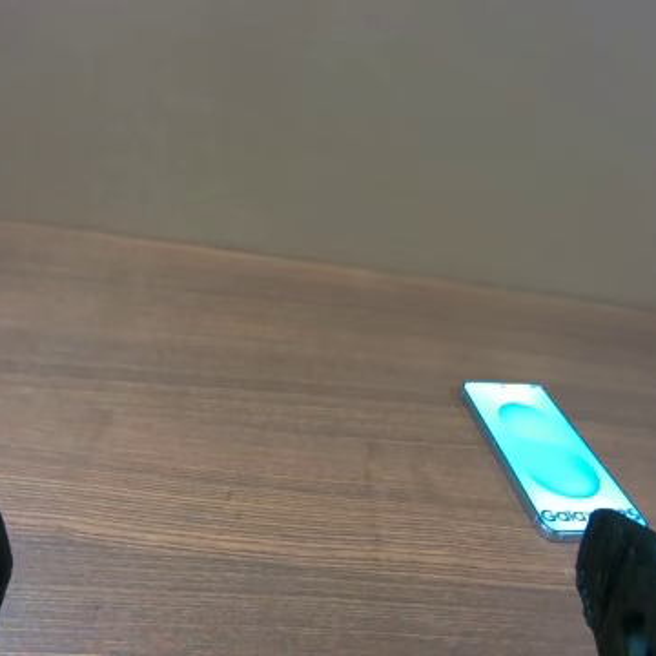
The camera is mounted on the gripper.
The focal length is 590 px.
The approach-axis offset between the TCP and the phone is 222 mm.
For alignment with the phone, the direction of travel is right.
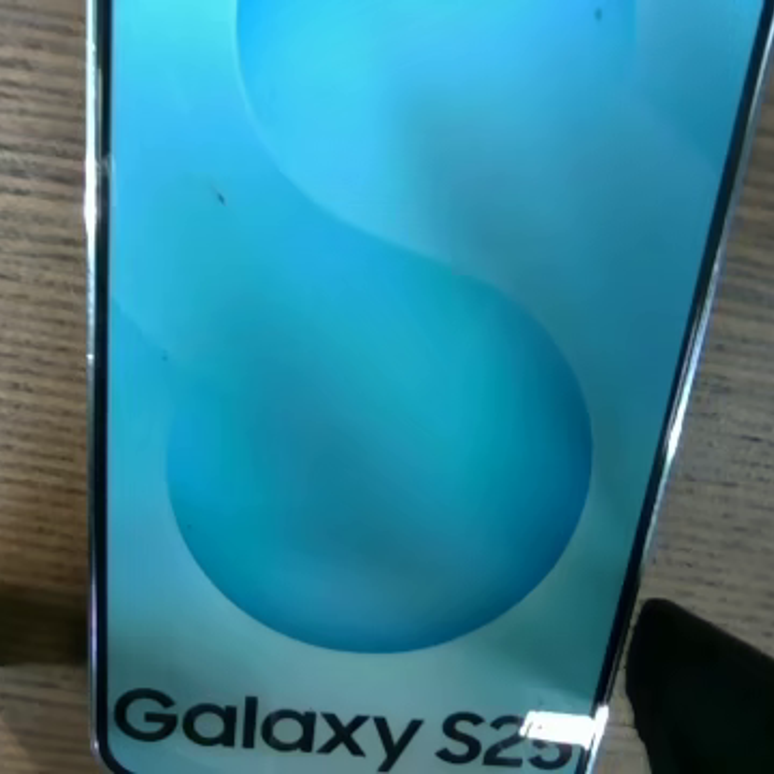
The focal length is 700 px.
The approach-axis offset between the TCP and the phone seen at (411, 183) is 7 mm.
For alignment with the phone, the direction of travel is right.
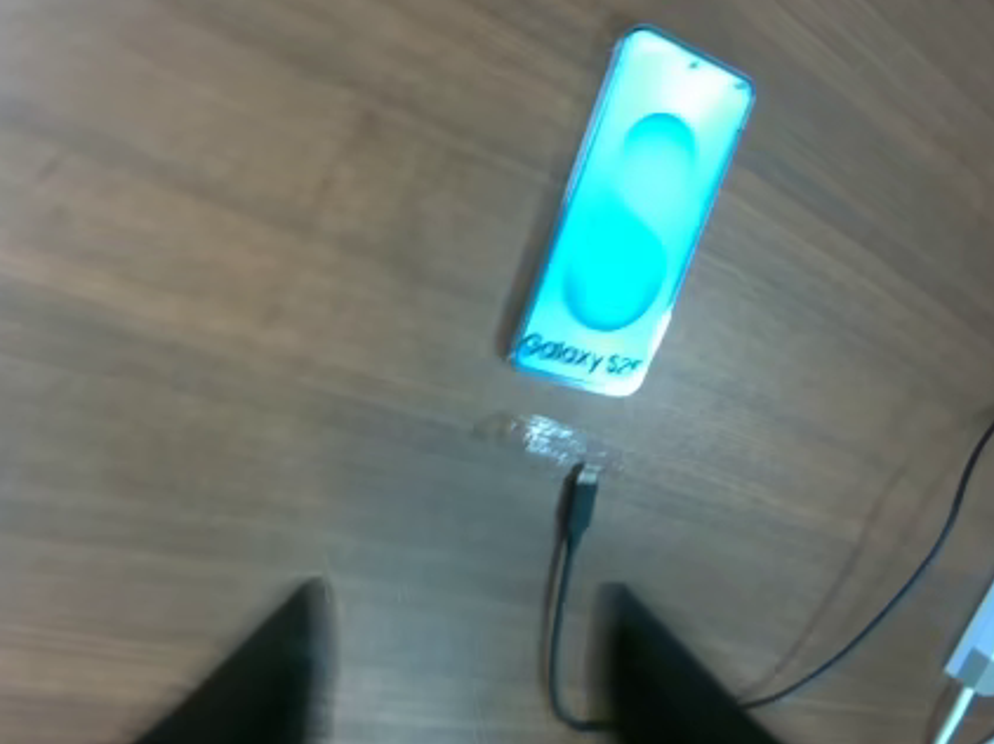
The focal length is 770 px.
The approach-axis offset between the TCP and the phone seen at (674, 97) is 254 mm.
For alignment with the phone, the direction of travel is right.
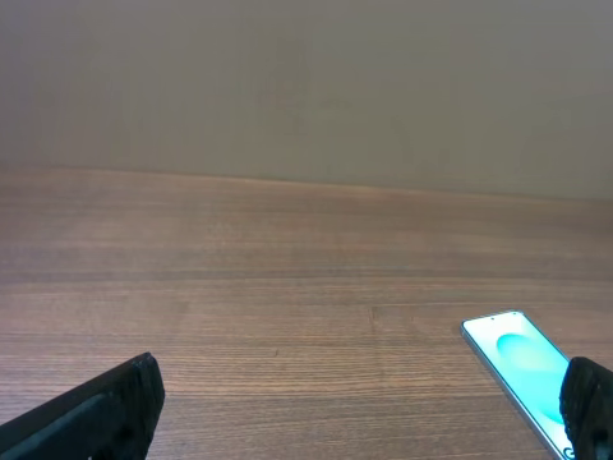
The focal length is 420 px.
The approach-axis offset between the TCP and the phone is 187 mm.
For alignment with the phone, the direction of travel is right.
